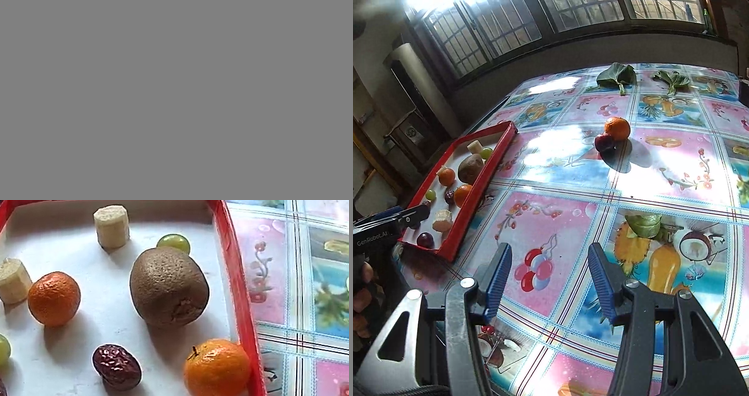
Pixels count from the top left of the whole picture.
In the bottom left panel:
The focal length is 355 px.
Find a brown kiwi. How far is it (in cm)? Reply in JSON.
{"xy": [168, 287], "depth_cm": 20.3}
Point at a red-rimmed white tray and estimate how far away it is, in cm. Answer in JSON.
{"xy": [244, 318], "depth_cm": 20.8}
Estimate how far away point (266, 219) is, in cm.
30.8
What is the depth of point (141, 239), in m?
0.291
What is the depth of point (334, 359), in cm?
21.4
